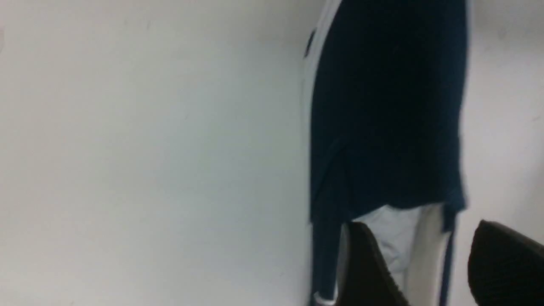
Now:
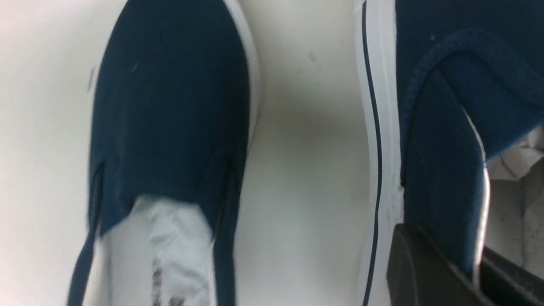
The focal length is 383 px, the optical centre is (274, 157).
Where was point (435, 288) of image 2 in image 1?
on the gripper
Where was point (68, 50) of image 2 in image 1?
[253, 17]
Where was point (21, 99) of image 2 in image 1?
[209, 63]
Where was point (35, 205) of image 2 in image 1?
[229, 165]
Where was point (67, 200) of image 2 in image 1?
[258, 164]
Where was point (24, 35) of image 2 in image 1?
out of view
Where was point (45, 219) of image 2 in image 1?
[239, 179]
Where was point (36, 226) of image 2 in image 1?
[231, 184]
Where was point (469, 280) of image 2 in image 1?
on the gripper
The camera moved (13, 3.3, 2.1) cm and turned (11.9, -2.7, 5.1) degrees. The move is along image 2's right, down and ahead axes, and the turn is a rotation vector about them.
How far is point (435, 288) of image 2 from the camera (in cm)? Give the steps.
In image 1: it moves with the camera, so can't triangulate
Estimated depth ≈ 8.5 cm
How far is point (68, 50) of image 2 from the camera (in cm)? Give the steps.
In image 1: (253, 17)
Lens distortion: small
Without the rotation = (253, 17) rotated by (-11.9, 2.7, -5.1) degrees = (263, 104)
Shift in x = 263 - 68 = 195 px
Pixels from centre = 263 - 274 = -11 px
Depth = (focal length * move right - pixels from centre * move ahead) / shift = (383 * 13 - (-11) * 2.1) / 195 = (4979 - (-23.1)) / 195 = 5002.1 / 195 = 25.7 cm
